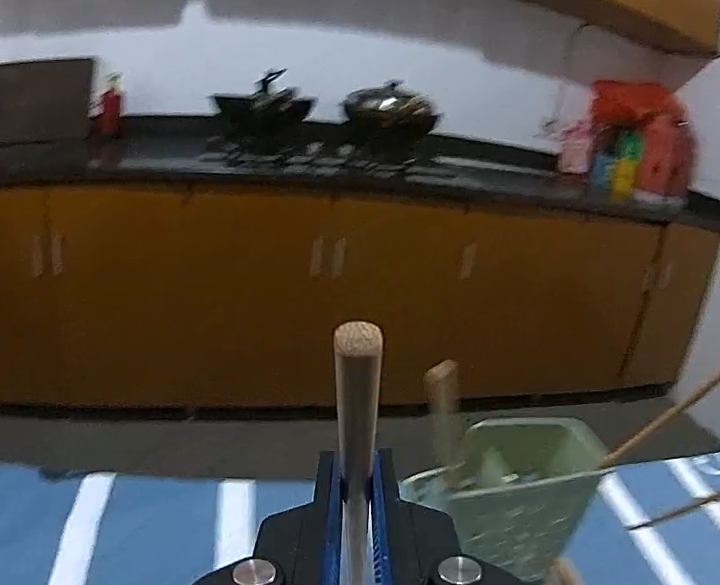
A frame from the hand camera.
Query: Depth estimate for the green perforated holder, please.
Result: Roughly 0.30 metres from the viewpoint.
